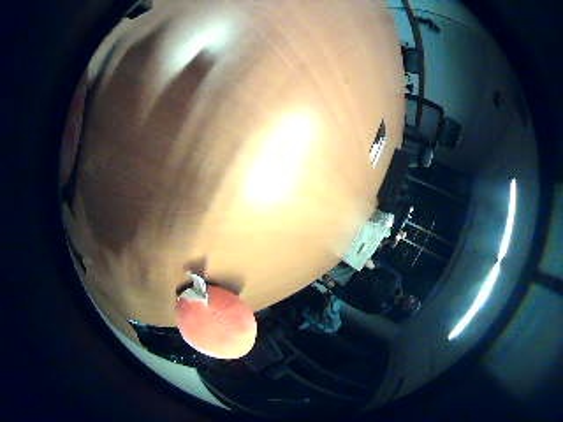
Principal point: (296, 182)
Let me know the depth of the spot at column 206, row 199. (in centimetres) 11.2 cm
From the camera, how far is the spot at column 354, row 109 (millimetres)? 238 mm
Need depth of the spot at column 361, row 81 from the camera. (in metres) 0.221 m
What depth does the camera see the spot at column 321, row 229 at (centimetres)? 34.1 cm
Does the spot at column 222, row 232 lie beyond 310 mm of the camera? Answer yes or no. no
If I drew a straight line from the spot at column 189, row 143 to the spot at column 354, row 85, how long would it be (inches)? 11.1 in
